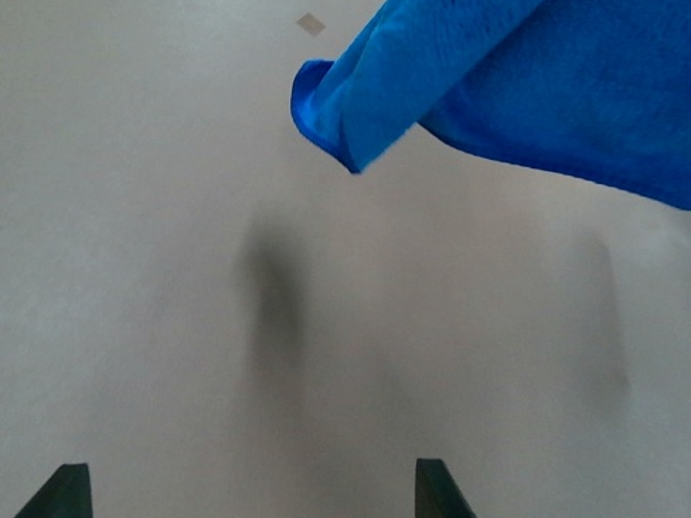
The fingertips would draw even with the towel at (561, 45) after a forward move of 86 millimetres.
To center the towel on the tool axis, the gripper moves 128 millimetres to the right and 151 millimetres up.
